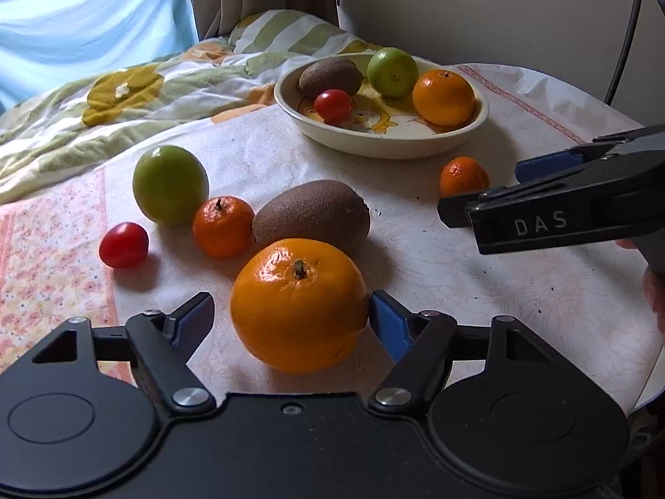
- direct distance the large glossy orange near (298,298)–the cherry tomato near (125,246): 13 cm
- the large glossy orange near (298,298) or the green apple near (171,180) in front: the large glossy orange
- the large glossy orange near (298,298) real width: 5 cm
